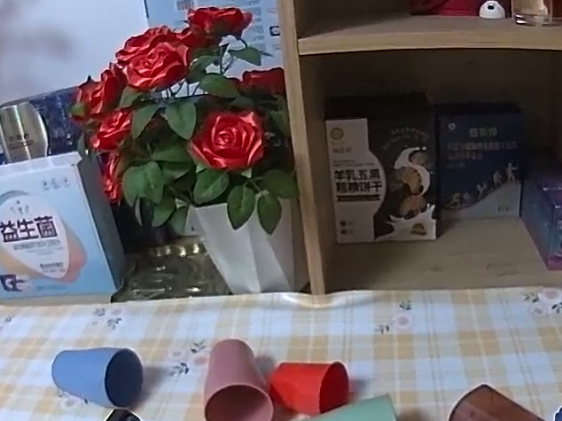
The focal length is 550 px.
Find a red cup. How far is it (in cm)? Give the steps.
Position in the image: (311, 388)
Edge pixels: (270, 389), (349, 388)
Size in the image = √((349 - 270)² + (389 - 388)²) = 79 px
Actual size ≈ 8.5 cm
Distance from the camera = focal length × actual size / size in the image = 550 × 8.5 / 79 = 59.2 cm
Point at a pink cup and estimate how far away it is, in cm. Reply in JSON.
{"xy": [232, 404], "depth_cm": 58.1}
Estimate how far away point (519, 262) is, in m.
0.866
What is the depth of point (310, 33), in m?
0.621
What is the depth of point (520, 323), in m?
0.697
